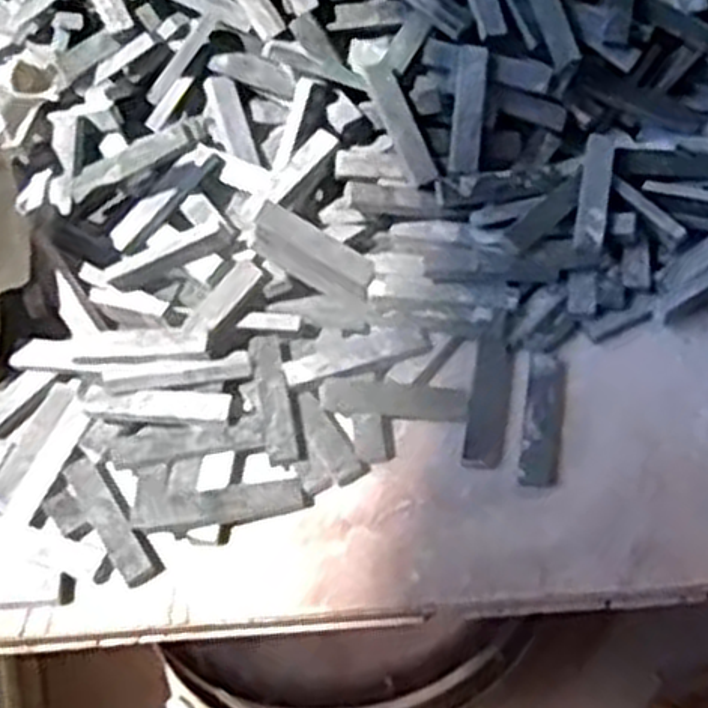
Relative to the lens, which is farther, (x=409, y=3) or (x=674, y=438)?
(x=409, y=3)

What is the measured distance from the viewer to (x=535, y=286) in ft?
1.750

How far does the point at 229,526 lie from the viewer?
1.632ft

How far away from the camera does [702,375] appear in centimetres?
50.9

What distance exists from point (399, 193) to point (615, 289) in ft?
0.368

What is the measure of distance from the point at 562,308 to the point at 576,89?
0.122 meters

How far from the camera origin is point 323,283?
53.8cm

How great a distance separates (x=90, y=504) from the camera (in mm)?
509

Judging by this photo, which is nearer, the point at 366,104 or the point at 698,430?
the point at 698,430

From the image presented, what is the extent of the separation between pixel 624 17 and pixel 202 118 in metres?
0.219

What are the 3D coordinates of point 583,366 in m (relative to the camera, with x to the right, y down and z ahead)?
(0.104, 0.005, 0.516)

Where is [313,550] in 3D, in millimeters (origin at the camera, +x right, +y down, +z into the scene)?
(-16, 81, 490)

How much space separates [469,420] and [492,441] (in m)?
0.014

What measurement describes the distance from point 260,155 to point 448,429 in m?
0.174

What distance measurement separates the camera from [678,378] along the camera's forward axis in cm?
50.9

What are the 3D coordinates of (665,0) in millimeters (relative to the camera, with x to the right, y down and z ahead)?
(158, -179, 559)

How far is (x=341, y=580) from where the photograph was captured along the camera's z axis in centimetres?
48.1

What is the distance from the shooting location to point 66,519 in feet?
1.662

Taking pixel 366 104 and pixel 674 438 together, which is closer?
pixel 674 438

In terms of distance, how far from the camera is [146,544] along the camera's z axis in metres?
0.497

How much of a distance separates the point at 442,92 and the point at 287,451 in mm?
191
